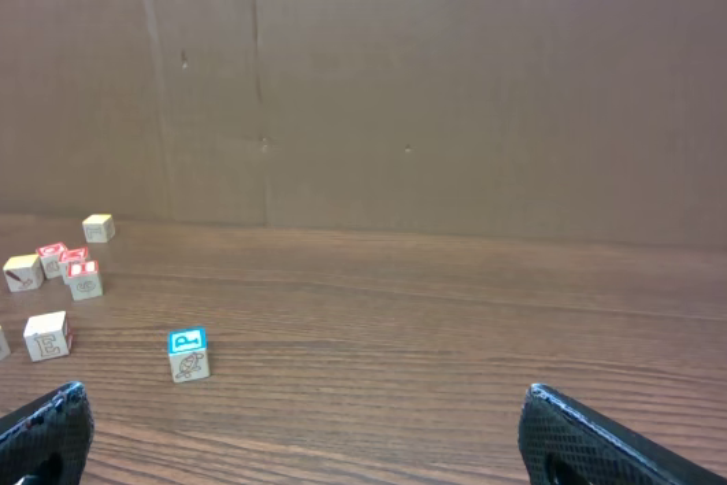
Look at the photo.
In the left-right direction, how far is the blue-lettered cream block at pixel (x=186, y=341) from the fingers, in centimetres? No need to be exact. 10 to the left
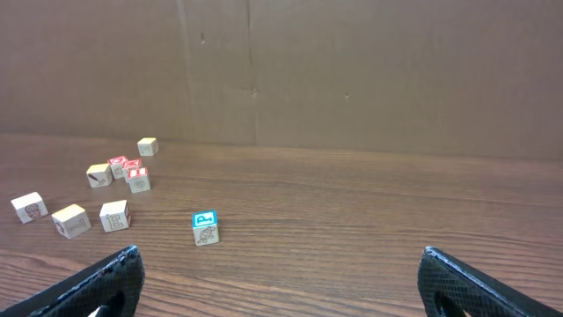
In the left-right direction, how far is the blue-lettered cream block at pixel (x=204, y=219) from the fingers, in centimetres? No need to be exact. 10 to the left
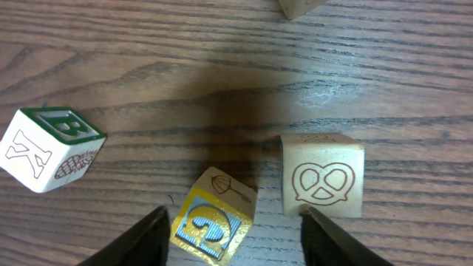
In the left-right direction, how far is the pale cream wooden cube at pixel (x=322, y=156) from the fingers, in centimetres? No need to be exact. 3 to the right
